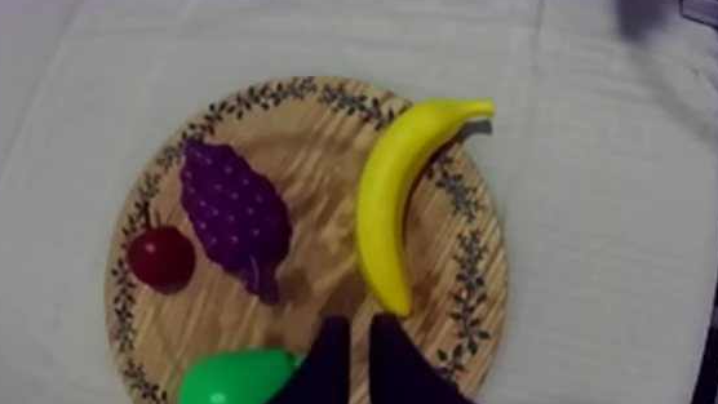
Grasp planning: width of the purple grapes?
7.2cm
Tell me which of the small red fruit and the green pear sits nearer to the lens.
The green pear
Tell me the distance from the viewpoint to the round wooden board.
32.9cm
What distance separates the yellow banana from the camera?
33.3cm
